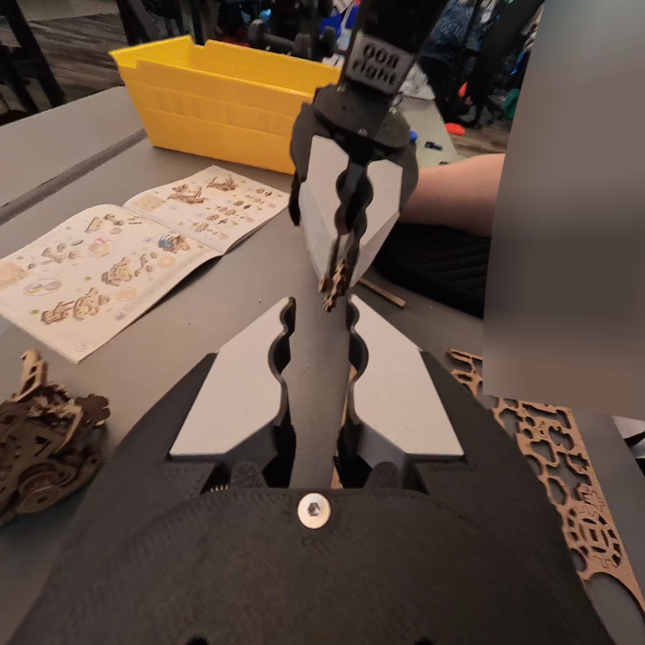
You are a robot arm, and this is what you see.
Please report how much more distance separates the camera from the open instruction booklet at column 122, row 258 than from the partly built wooden model at column 45, row 436.
4.8 inches.
Tell me how far into the scene the surface at column 307, row 631 sits, measured from the camera.
1.5 inches.
Please tell me the depth of the yellow bin at column 223, row 104 as seen from the camera.
13.9 inches.
How far does the camera sit from the surface at column 126, row 320?
8.5 inches.
What distance separates the thin wooden stick at column 384, row 292 from the camera?
10.9 inches.
Depth estimate for the surface at column 205, row 312, please.
9.2 inches.
